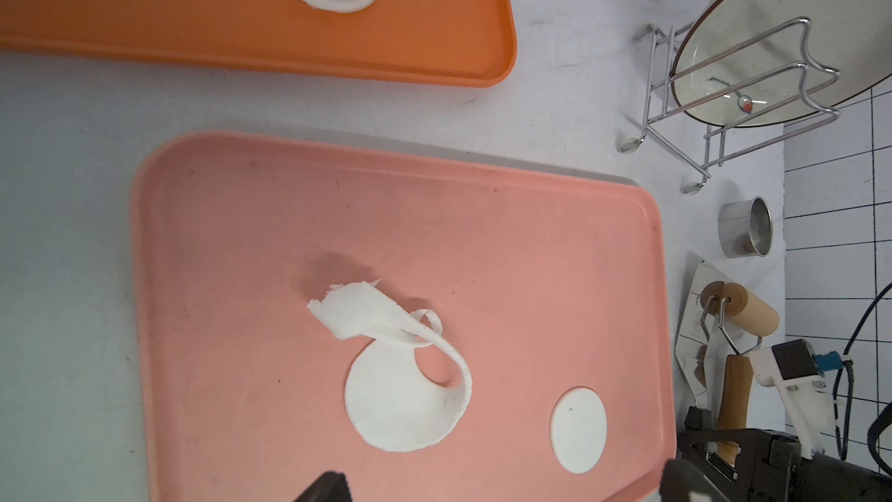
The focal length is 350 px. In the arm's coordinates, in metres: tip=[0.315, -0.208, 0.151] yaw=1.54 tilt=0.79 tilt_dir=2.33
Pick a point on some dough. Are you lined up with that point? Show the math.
Dough: pixel (398, 396)
Spot straight below the gripper: (350, 387)
Error right in the image ≈ 0.027 m
Error up in the image ≈ -0.008 m
Image right, in the arm's axes = (cos(yaw), sin(yaw)) = (cos(1.54), sin(1.54)) = (0.031, 1.000)
Image up, in the arm's axes = (-sin(yaw), cos(yaw)) = (-1.000, 0.031)
Move = error right * image right + error up * image up = 0.027 * (0.031, 1.000) + (-0.008) * (-1.000, 0.031) = (0.009, 0.027) m
Goal = tip + move = (0.315, -0.208) + (0.009, 0.027) = (0.324, -0.181) m
Distance to move = sqrt(0.009^2 + 0.027^2) = 0.028 m
Lined up (within 0.02 m)? 0.028 >= 0.02, so no
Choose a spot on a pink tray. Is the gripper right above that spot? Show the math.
Pink tray: pixel (513, 226)
Spot straight below the gripper: (350, 387)
Error right in the image ≈ 0.118 m
Error up in the image ≈ 0.099 m
Image right, in the arm's axes = (cos(yaw), sin(yaw)) = (cos(1.54), sin(1.54)) = (0.031, 1.000)
Image up, in the arm's axes = (-sin(yaw), cos(yaw)) = (-1.000, 0.031)
Move = error right * image right + error up * image up = 0.118 * (0.031, 1.000) + 0.099 * (-1.000, 0.031) = (-0.095, 0.121) m
Goal = tip + move = (0.315, -0.208) + (-0.095, 0.121) = (0.220, -0.087) m
Distance to move = sqrt((-0.095)^2 + 0.121^2) = 0.154 m
Lined up (within 0.02 m)? 0.154 >= 0.02, so no
